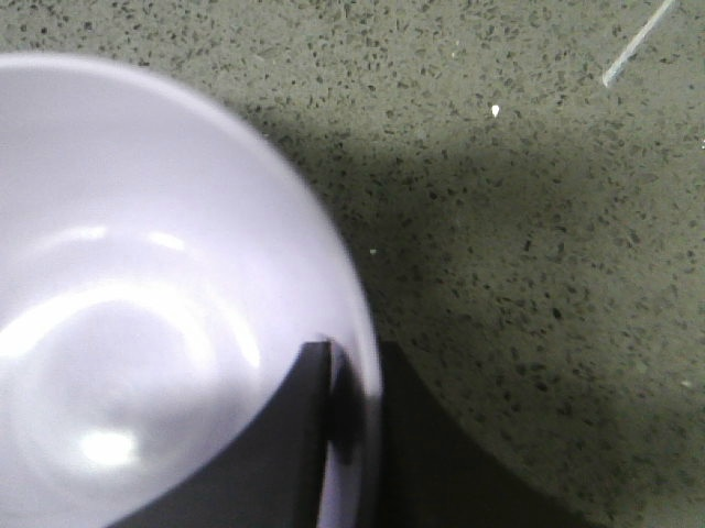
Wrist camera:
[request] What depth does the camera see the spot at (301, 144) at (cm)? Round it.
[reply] 16
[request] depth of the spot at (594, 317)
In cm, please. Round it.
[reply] 16
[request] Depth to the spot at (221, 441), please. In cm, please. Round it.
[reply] 13
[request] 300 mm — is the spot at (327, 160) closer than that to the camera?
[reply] Yes.
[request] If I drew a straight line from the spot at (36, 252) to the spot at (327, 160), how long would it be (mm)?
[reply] 81
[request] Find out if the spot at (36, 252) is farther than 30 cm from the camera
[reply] No.
